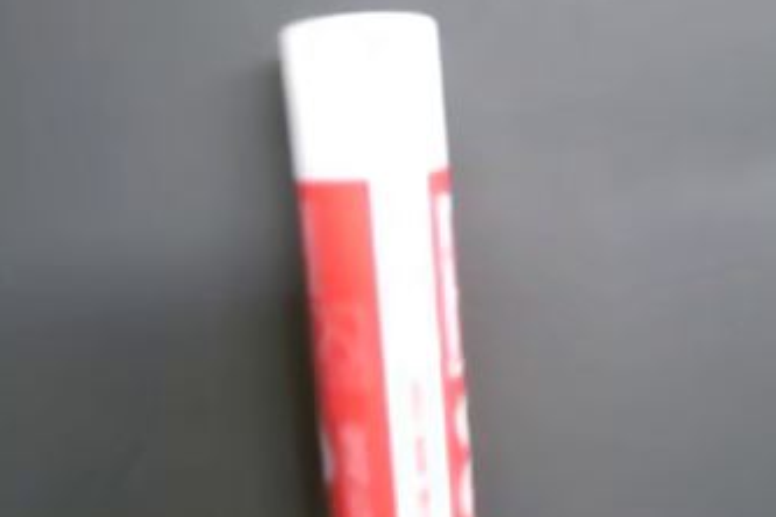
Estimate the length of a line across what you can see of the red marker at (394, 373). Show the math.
Real size ≈ 1.6 cm
Endpoints: (316, 381), (462, 367)
Size in pixels = √((462 - 316)² + (381 - 367)²) = 147 px
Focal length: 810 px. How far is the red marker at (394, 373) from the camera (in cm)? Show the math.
Distance from the camera = focal length × real size / size in pixels = 810 × 1.6 / 147 = 8.8 cm
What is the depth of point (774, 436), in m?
0.103
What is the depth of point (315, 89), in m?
0.085
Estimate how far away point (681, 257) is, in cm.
10.3
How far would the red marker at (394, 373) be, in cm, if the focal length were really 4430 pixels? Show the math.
Distance from the camera = focal length × real size / size in pixels = 4430 × 1.6 / 147 = 48.2 cm
